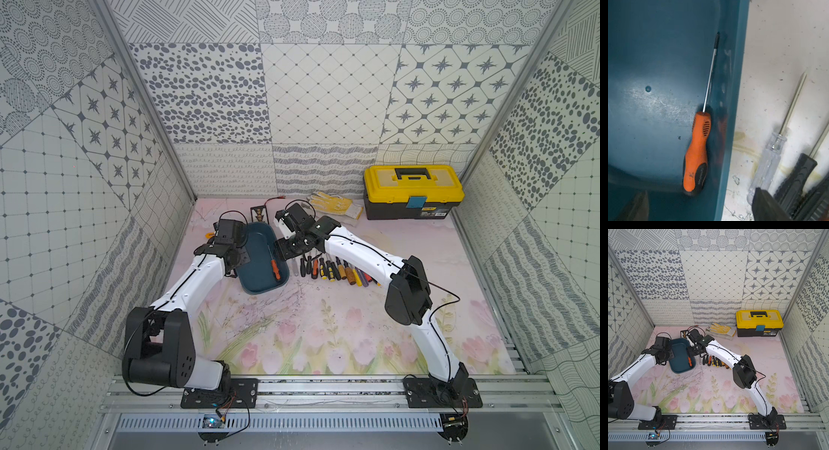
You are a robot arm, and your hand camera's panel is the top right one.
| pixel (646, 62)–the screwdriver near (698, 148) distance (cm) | 9.8 |
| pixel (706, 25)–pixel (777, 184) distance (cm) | 17.0 |
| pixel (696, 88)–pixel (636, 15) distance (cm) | 8.9 |
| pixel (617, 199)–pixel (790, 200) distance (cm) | 17.9 |
